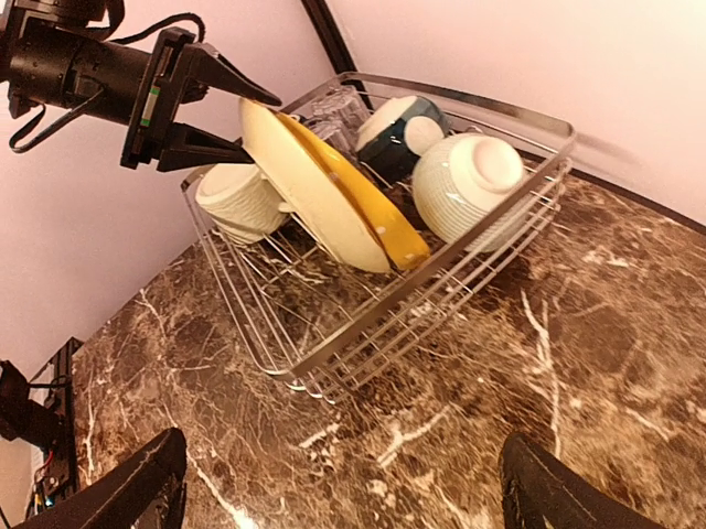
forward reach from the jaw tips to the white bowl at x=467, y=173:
22.2 cm
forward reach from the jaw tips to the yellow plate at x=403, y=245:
18.4 cm
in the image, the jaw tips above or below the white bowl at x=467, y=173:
Below
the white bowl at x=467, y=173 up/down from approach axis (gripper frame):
Up by 3.2 cm
